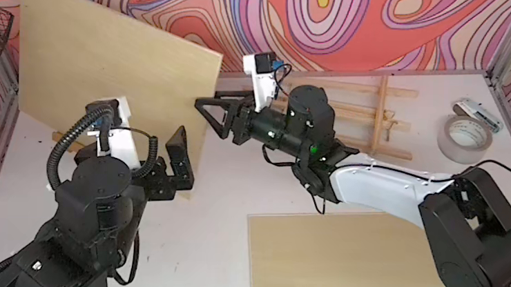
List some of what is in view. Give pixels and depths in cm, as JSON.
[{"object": "small silver metal object", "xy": [468, 107], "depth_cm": 112.8}]
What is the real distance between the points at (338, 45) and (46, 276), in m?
0.909
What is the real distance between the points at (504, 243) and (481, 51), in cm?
80.0
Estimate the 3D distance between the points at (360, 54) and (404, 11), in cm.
14.2
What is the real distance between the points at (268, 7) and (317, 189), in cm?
53.4
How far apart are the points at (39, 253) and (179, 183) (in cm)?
18.9
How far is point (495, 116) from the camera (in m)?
1.132
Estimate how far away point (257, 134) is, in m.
0.806
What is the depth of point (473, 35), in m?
1.191
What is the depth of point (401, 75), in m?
1.257
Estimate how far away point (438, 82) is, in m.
1.238
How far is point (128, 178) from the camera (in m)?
0.498
